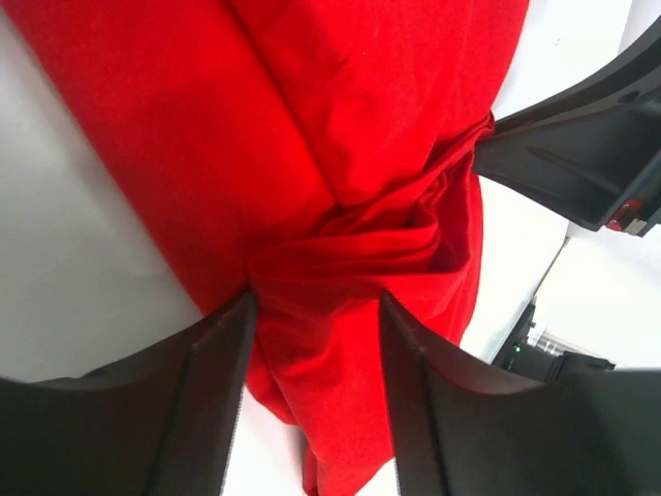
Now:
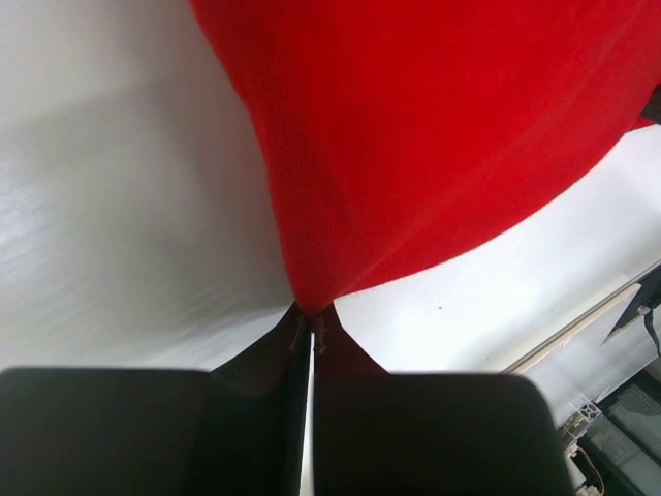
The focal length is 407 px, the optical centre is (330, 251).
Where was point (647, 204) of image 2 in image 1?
[467, 348]
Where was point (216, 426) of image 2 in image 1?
on the gripper
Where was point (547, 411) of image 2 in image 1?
on the gripper
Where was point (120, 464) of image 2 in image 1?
on the gripper
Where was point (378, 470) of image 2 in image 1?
on the gripper
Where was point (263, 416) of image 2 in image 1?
on the gripper
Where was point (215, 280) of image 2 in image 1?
out of view
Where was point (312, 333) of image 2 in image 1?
on the gripper
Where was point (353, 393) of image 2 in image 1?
on the gripper
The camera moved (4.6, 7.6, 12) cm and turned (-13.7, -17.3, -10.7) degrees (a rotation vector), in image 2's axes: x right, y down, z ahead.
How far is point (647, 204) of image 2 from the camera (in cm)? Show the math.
In image 1: (467, 348)
Lens distortion: small
Corrected for the turn = (467, 348) rotated by (13.7, 17.3, 10.7) degrees = (600, 295)
Shift in y = 295 - 204 = 91 px
Pixels from centre = 295 - 251 = 44 px
Depth = (focal length · move down - pixels from centre · move ahead) / shift = (407 · 7.6 - 44 · 12) / 91 = (3093.2 - 528) / 91 = 2565.2 / 91 = 28.2 cm
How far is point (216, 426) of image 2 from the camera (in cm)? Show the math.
In image 1: it moves with the camera, so can't triangulate
Depth ≈ 3.7 cm
